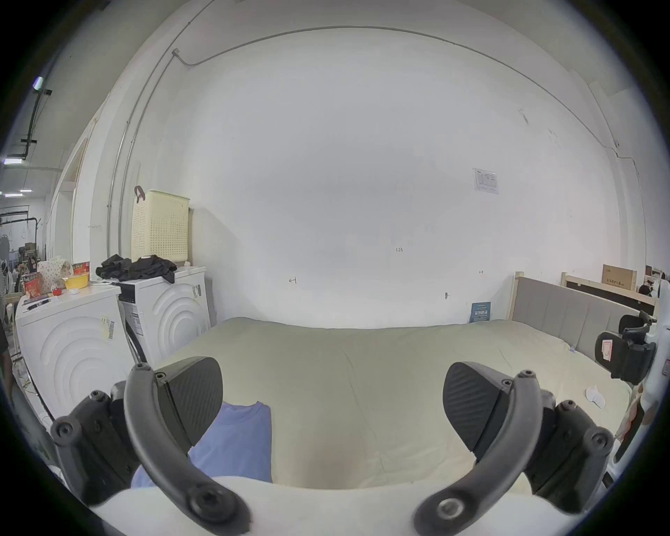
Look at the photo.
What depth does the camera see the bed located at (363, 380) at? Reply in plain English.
Roughly 0.632 m.

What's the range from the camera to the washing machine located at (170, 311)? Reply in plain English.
About 0.793 m from the camera.

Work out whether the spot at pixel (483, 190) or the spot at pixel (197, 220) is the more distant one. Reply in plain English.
The spot at pixel (197, 220) is further.

